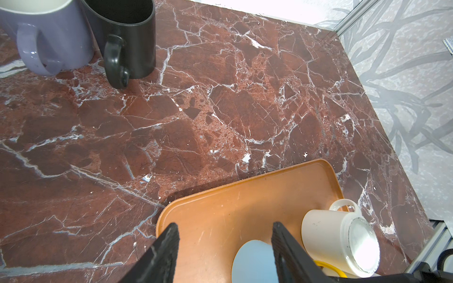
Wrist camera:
1. If the arm must stay on the far side of the black mug @ (128, 41) from the lavender mug @ (46, 26), which side of the black mug @ (128, 41) should it be on, right or left?
Options: right | left
right
2. Which way, left or right in the camera view, would the white mug @ (338, 236) need to slide to close the horizontal gap with the lavender mug @ (46, 26)?
Options: right | left
left
3. Suppose the black mug @ (128, 41) is pushed on its left side, camera view. Does it slide toward the white mug @ (338, 236)?
Options: no | yes
yes
